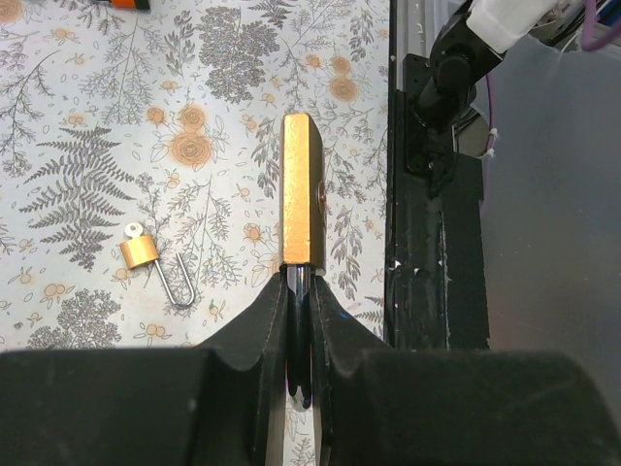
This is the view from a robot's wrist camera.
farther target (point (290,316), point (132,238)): Point (132,238).
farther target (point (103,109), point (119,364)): Point (103,109).
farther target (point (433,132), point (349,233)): Point (433,132).
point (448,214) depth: 0.477 meters.
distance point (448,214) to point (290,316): 0.408 meters.
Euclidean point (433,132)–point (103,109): 0.402 meters.
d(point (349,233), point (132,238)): 0.228 meters.
